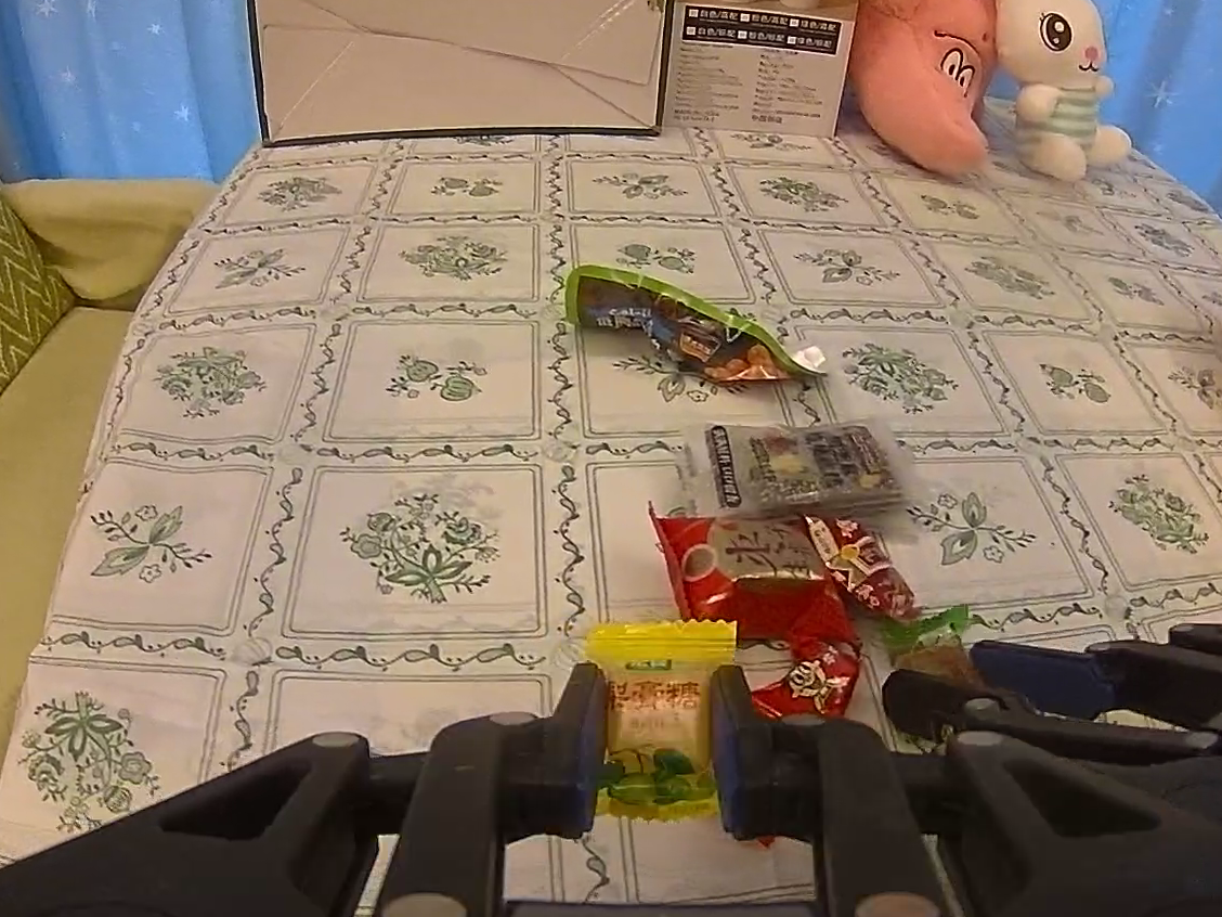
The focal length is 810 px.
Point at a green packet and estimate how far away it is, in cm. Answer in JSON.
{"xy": [697, 332], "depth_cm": 32.1}
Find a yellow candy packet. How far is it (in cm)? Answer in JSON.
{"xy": [655, 773], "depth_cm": 14.0}
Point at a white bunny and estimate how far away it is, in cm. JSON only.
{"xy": [1052, 48], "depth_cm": 48.0}
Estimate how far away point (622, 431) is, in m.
0.31
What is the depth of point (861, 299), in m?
0.39
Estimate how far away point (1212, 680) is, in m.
0.16
